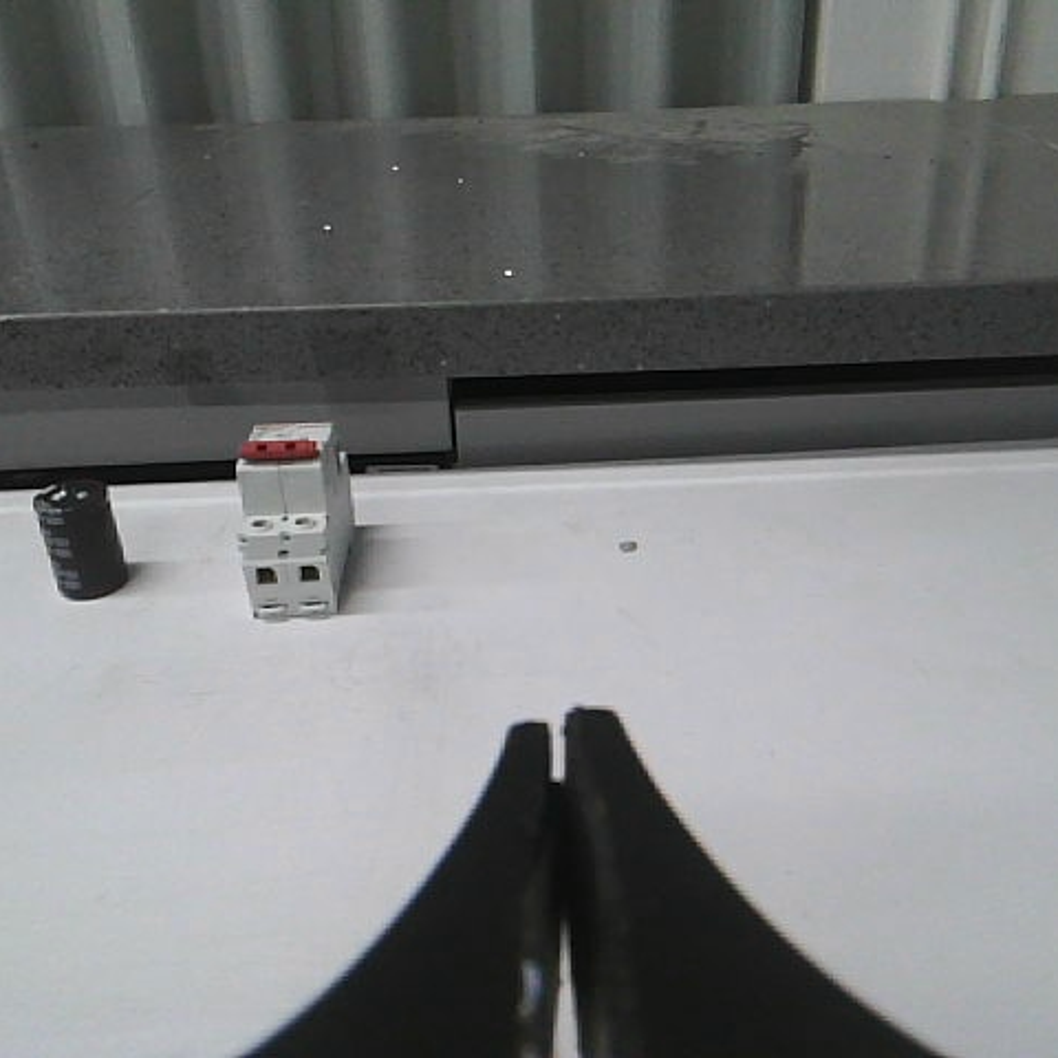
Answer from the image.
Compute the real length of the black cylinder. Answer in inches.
2.1
